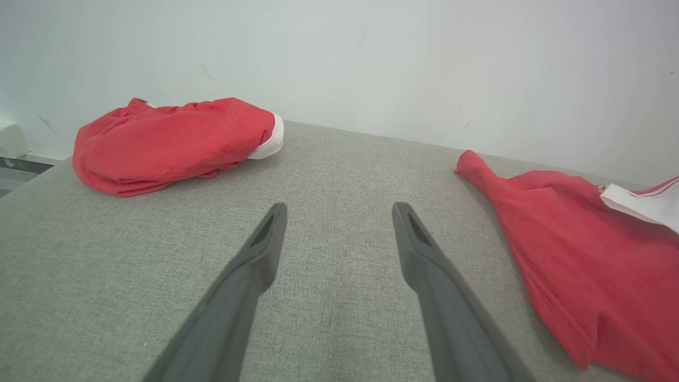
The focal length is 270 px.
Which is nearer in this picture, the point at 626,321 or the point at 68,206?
the point at 626,321

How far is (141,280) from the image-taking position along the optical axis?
0.561 ft

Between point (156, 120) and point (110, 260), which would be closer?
point (110, 260)

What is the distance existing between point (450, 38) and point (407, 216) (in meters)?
0.544

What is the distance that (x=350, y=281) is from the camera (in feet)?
0.620

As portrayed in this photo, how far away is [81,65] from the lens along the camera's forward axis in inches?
22.30

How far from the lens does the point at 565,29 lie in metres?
0.490

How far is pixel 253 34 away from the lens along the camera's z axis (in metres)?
0.526

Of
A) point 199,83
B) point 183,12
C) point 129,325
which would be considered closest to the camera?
point 129,325

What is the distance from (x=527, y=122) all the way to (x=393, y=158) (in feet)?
1.399

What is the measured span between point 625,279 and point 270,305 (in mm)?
257

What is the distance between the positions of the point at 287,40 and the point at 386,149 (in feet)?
1.073

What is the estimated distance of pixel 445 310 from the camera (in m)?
0.066

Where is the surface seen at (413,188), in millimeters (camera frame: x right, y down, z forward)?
(84, -3, 295)

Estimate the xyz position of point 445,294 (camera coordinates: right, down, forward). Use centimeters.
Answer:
(2.8, 2.8, 6.9)

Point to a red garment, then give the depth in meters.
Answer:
[173, 144], 0.237 meters

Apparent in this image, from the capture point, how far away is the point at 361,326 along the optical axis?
16.5 cm

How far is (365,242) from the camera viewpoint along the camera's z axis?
0.219 meters
